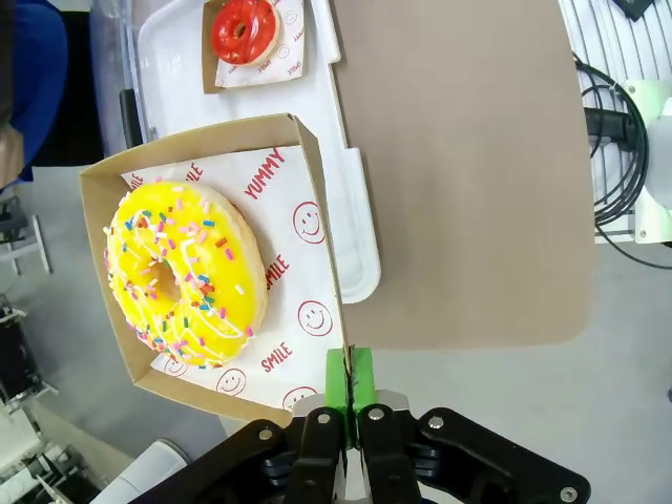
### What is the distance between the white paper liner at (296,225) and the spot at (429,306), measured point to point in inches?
It's about 13 inches.

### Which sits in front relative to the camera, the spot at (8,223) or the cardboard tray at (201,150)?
That's the cardboard tray at (201,150).

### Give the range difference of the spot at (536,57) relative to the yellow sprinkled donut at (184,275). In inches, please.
7 inches more distance.

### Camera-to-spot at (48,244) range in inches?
About 94 inches.

